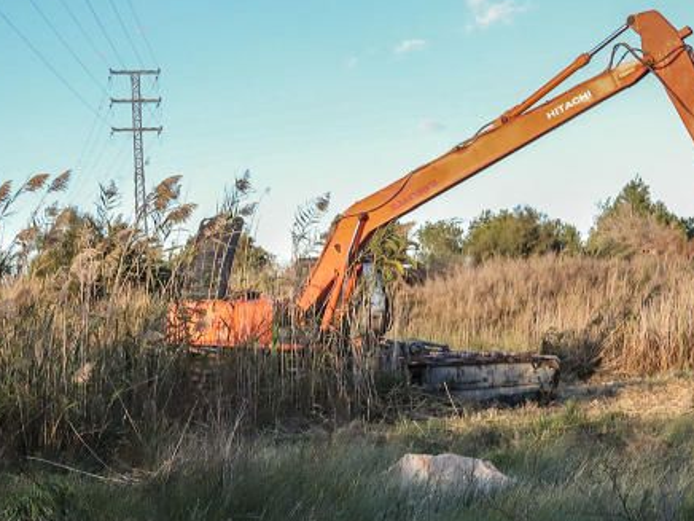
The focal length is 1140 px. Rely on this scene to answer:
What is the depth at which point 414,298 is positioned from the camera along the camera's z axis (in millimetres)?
22292

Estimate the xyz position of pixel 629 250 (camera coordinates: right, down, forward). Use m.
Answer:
(6.80, -0.20, 27.90)

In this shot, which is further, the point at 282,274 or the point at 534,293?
the point at 534,293

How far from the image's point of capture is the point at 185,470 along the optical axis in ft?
22.7

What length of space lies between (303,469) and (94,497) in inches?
51.5

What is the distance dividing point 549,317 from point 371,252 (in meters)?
5.10

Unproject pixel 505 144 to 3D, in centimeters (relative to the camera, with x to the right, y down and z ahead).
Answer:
(186, -136, 1368)

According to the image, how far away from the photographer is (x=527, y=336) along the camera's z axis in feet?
58.8

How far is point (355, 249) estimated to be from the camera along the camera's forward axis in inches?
540

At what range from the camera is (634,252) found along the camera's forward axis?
26981 millimetres

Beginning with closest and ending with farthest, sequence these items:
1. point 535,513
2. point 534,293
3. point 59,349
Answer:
point 535,513 < point 59,349 < point 534,293

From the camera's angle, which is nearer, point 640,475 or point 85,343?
point 640,475

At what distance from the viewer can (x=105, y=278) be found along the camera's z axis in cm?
947

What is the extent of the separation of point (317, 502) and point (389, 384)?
19.1 ft

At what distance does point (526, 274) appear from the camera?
2211 cm

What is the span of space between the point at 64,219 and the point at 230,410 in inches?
84.2

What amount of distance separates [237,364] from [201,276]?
915 mm

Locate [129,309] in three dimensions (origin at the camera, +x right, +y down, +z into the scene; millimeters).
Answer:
(-1807, 411, 9357)

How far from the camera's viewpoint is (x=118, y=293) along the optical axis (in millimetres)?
9356

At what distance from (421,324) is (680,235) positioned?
11314 mm

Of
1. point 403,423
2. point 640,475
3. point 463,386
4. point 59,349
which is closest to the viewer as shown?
point 640,475

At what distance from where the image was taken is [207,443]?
24.7 ft

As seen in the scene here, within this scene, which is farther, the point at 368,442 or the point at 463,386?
the point at 463,386
